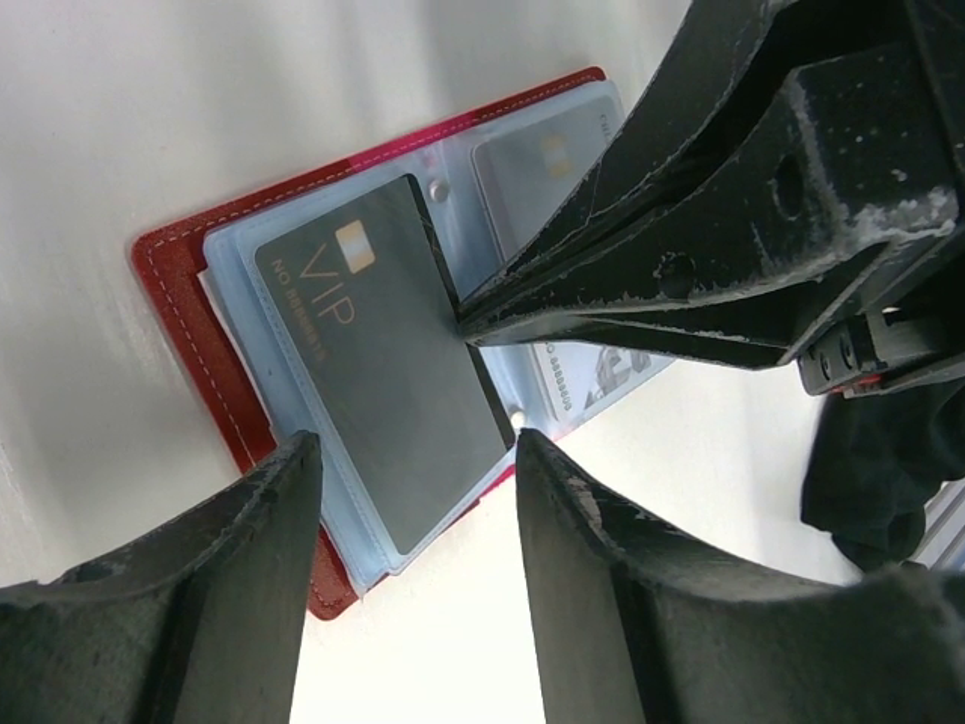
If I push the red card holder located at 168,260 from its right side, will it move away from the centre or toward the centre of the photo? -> Away from the centre.
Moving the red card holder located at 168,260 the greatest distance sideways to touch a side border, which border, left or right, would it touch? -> Right.
